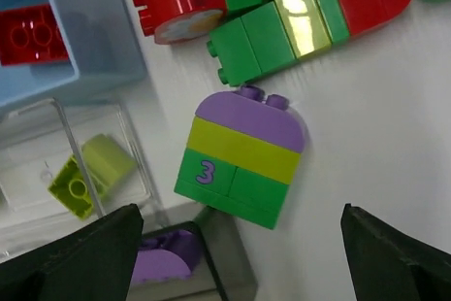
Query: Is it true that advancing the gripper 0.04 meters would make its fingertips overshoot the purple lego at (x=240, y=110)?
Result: No.
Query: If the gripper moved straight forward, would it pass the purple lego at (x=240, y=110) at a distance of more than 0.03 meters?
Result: No.
